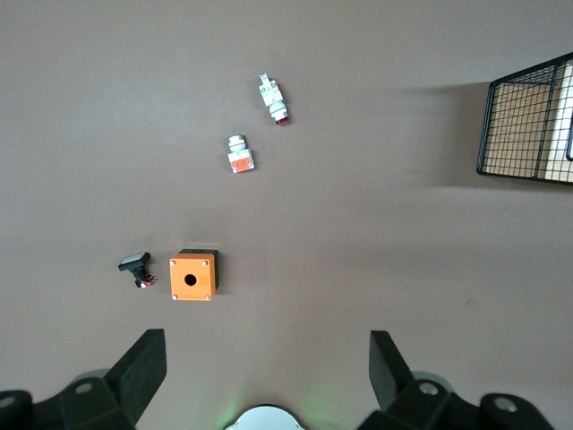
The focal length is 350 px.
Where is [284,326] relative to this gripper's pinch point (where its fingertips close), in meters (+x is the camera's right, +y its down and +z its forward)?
(0.000, 0.150, 0.520)

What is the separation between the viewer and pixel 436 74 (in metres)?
0.59

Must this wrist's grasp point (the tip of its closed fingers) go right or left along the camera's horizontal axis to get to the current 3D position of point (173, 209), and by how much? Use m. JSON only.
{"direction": "left", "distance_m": 0.206}

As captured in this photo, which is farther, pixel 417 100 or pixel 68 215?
pixel 68 215

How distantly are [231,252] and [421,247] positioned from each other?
1.167 feet

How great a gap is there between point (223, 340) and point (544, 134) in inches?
25.17

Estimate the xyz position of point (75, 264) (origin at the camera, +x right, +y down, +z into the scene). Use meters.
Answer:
(-0.417, 0.090, 0.672)

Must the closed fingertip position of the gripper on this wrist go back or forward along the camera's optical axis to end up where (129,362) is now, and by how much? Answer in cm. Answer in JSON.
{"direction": "back", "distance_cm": 4.3}

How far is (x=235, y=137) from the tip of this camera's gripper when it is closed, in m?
0.48

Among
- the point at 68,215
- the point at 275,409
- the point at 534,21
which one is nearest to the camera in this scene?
the point at 534,21

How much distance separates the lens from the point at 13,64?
0.60m

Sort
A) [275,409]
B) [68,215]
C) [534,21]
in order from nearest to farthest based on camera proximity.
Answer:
[534,21] < [68,215] < [275,409]

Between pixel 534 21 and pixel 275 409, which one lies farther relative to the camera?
pixel 275 409

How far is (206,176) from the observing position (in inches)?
24.88

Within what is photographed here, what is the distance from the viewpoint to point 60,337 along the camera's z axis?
70.3 cm

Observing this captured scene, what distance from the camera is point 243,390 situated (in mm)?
715

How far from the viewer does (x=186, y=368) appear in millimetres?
709

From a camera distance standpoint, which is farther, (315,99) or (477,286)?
(477,286)

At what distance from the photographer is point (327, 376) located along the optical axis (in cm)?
70.3

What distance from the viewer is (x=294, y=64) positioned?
23.24 inches

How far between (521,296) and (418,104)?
415 mm

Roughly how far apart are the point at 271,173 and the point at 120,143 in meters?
0.28

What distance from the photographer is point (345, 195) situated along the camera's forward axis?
631 millimetres

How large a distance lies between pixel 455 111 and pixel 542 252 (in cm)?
31.0

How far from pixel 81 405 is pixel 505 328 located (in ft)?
2.51

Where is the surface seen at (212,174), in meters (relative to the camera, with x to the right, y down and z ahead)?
(-0.139, -0.081, 0.631)

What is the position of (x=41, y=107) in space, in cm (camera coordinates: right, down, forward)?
(-44.4, -19.9, 61.7)
